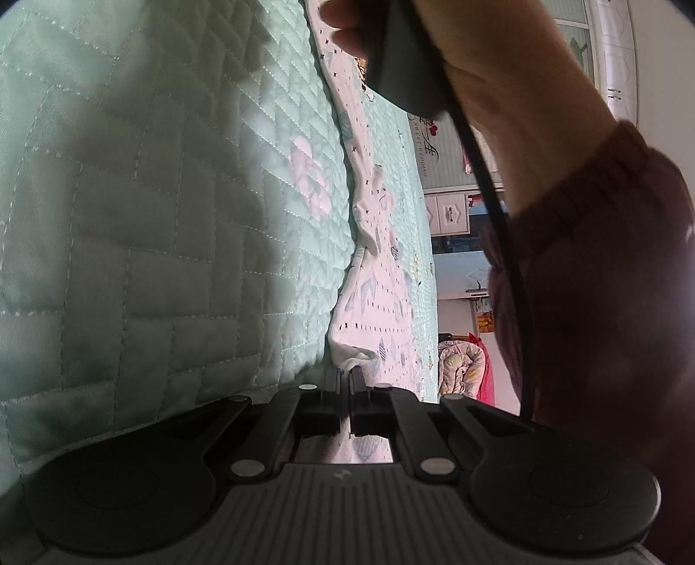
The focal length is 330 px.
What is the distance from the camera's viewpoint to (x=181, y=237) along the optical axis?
0.289 ft

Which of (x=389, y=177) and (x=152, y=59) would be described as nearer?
(x=152, y=59)

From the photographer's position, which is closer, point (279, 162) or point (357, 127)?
point (279, 162)

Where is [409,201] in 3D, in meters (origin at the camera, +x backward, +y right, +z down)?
(-0.799, 0.174, -0.243)

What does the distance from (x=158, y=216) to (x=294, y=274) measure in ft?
0.291

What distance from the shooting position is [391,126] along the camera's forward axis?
2.126 ft

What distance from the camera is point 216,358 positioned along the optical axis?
101 millimetres

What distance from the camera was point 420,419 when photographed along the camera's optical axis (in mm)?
81

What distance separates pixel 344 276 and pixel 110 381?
192 millimetres

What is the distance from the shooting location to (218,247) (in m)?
0.105

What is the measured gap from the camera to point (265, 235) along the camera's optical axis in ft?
0.445

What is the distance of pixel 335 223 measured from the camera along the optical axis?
23.0 cm

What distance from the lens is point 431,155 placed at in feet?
7.309

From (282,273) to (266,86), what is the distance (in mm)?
97

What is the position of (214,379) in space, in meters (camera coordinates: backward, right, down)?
(-0.099, -0.042, 0.028)

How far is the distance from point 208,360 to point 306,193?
118mm

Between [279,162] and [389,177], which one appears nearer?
[279,162]

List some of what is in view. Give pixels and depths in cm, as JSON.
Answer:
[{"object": "mint quilted bedspread", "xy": [152, 217], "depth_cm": 7.6}]
